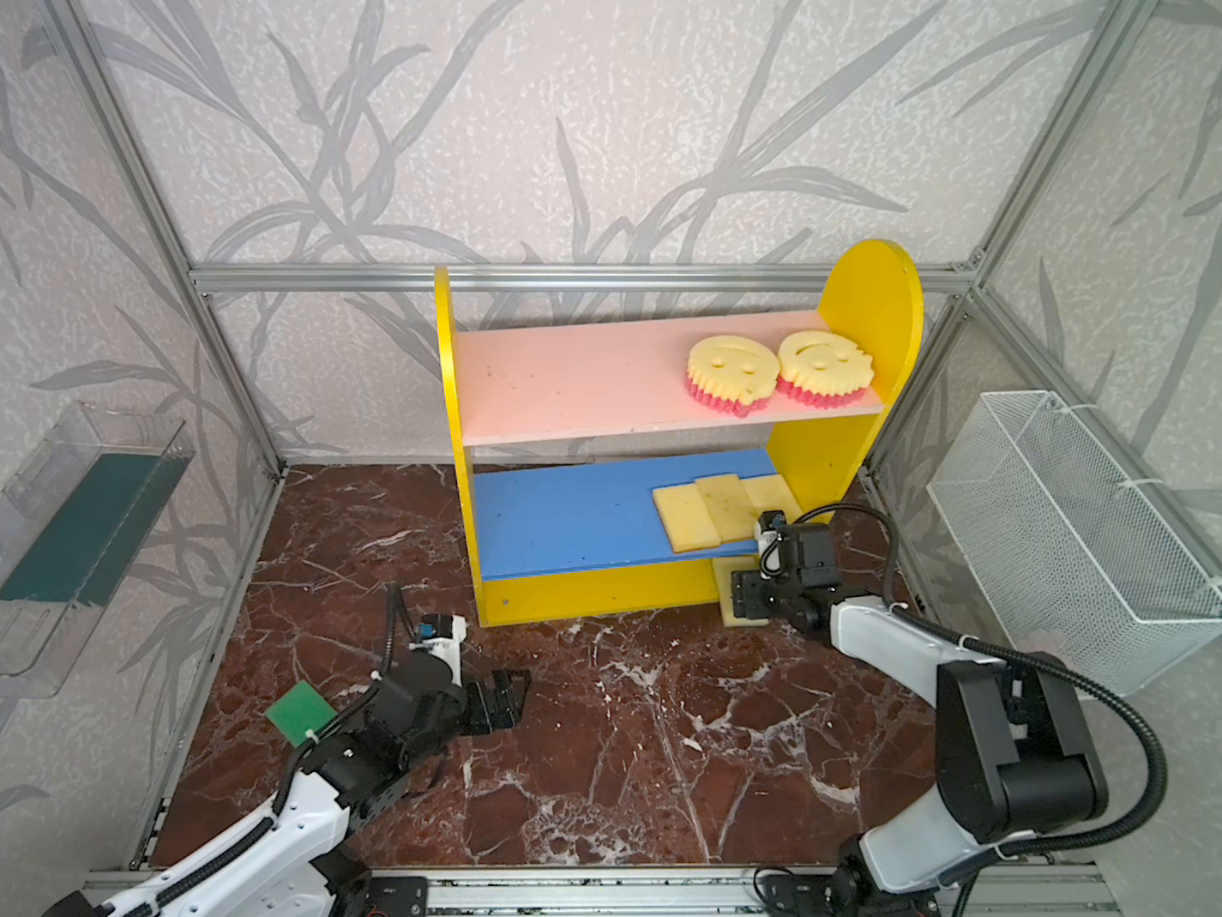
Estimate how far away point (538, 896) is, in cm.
77.1
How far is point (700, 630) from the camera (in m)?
1.004
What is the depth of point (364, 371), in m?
1.121
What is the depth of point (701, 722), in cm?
90.8
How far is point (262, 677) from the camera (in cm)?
95.2
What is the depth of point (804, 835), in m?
0.812
